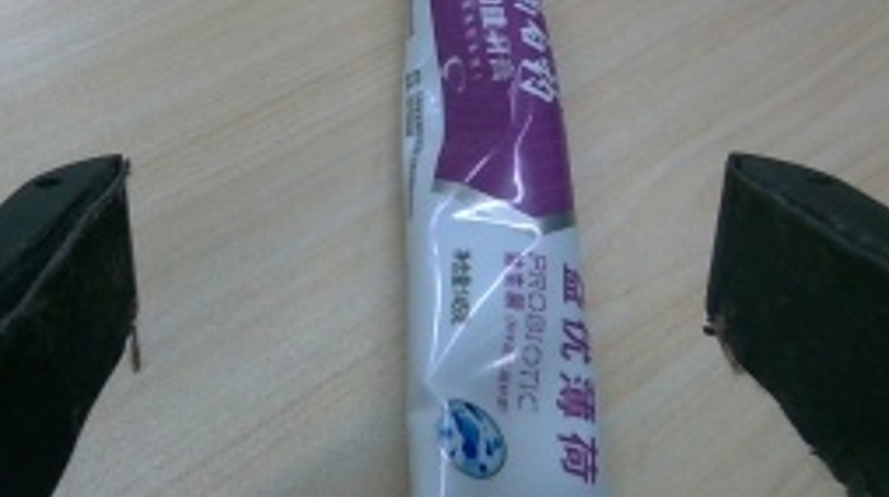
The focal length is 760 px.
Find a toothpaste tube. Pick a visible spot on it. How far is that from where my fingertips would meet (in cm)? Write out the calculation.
Where the fingertips would meet: at (429, 190), depth ≈ 11.4 cm
Toothpaste tube: at (491, 229), depth ≈ 14.7 cm
Ahead = object depth − fingertip depth = 14.7 − 11.4 = 3.3 cm
Right of the fingertips ≈ 1.5 cm
Down from the fingertips ≈ 1.0 cm
Total distance = √(ahead² + right² + down²) = √(3.3² + 1.5² + 1.0²) = 3.8 cm
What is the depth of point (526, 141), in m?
0.159
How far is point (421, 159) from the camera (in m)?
0.169
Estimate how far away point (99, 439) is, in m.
0.143
